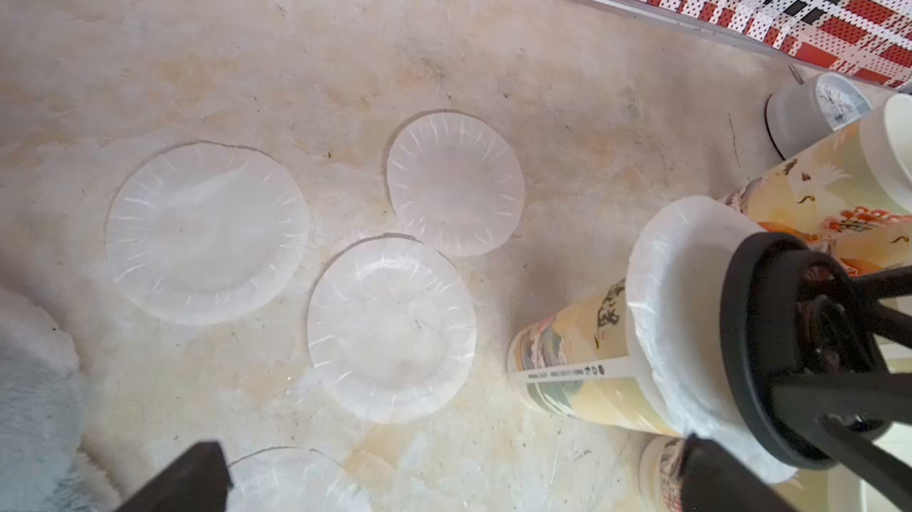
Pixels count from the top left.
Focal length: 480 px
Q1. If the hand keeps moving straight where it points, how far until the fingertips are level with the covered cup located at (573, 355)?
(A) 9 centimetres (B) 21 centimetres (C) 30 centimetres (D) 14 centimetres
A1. D

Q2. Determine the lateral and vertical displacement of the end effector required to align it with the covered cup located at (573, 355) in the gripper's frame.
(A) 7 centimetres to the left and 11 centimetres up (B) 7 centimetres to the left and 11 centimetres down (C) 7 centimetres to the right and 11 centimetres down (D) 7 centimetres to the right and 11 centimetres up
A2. C

